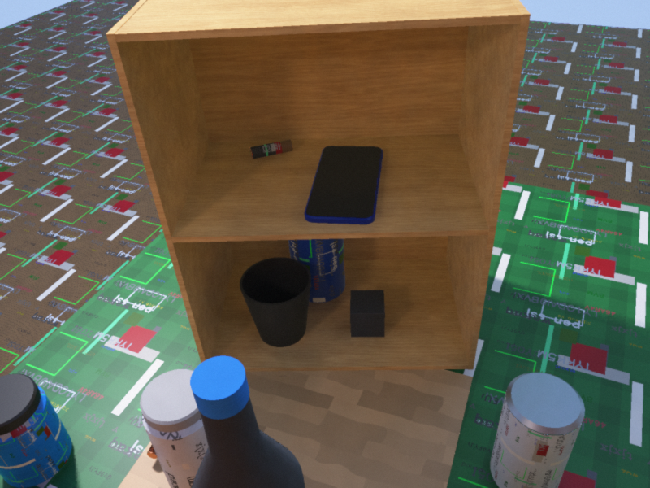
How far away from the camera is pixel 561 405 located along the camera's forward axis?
0.494 meters

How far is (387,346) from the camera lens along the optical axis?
70.5 cm

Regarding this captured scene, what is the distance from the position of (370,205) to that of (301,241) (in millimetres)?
150

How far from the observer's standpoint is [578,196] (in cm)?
95.0

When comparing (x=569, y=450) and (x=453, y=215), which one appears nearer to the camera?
(x=569, y=450)

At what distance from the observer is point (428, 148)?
682 millimetres

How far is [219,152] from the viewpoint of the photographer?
703 mm

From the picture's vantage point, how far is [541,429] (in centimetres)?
47.9

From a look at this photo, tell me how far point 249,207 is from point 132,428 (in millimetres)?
285

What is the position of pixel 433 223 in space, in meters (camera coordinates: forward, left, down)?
(0.565, -0.108, -0.021)

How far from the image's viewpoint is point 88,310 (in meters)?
0.800

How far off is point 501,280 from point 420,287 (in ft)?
0.387

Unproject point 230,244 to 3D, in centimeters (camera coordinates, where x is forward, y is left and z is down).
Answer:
(82.8, 13.8, 0.1)

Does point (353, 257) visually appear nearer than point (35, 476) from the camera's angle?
No

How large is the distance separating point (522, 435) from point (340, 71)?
0.431 metres

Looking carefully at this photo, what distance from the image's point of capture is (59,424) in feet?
1.967
